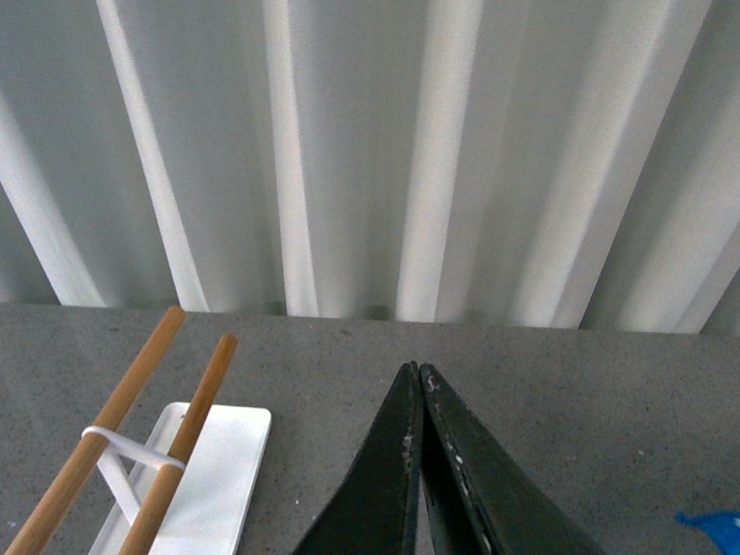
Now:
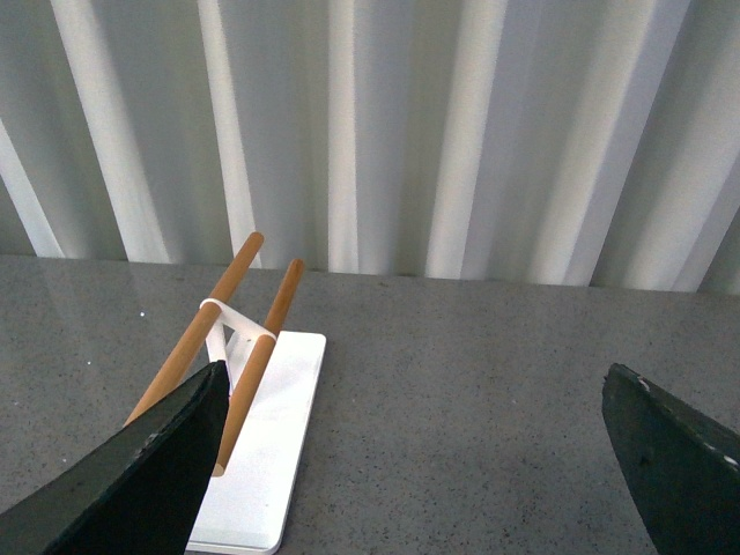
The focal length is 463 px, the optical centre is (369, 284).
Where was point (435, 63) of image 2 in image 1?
[397, 84]
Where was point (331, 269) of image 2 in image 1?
[289, 312]
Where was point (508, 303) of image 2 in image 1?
[486, 355]
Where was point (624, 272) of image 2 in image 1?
[621, 311]
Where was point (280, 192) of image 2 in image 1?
[224, 230]
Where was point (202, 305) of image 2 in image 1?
[83, 436]
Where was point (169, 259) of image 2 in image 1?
[103, 302]
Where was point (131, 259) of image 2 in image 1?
[62, 302]
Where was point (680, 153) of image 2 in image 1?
[687, 187]
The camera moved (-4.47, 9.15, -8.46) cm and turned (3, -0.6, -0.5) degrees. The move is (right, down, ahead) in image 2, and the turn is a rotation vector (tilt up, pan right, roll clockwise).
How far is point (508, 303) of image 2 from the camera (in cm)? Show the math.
Match in image 1: (486, 355)
Lens distortion: small
Without the rotation = (486, 355) rotated by (-3, 0.6, 0.5) degrees = (492, 381)
Disparity in y = 381 - 303 = 78 px
Pixels from centre = 381 - 284 = 97 px
Depth = (focal length * move down - pixels from centre * move ahead) / disparity = (463 * 9.15 - 97 * (-8.46)) / 78 = (4236.45 - (-820.62)) / 78 = 5057.07 / 78 = 64.8 cm
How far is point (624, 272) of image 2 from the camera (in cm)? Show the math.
Match in image 1: (621, 311)
Lens distortion: small
Without the rotation = (621, 311) rotated by (-3, 0.6, 0.5) degrees = (628, 338)
Disparity in y = 338 - 272 = 66 px
Pixels from centre = 338 - 284 = 54 px
Depth = (focal length * move down - pixels from centre * move ahead) / disparity = (463 * 9.15 - 54 * (-8.46)) / 66 = (4236.45 - (-456.84)) / 66 = 4693.29 / 66 = 71.1 cm
